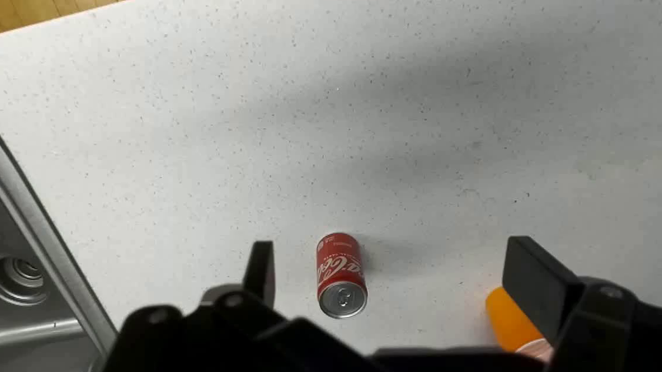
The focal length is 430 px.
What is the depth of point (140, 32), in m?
0.442
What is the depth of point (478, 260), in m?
0.578
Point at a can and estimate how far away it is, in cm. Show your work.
Location: (341, 272)
Edge pixels: (316, 278), (362, 271)
Apparent size = √((362 − 316)² + (278 − 271)²) = 47 px
Physical size ≈ 5.2 cm
Distance from the camera = focal length × physical size ÷ apparent size = 430 × 5.2 ÷ 47 = 47.6 cm
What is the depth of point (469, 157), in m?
0.507
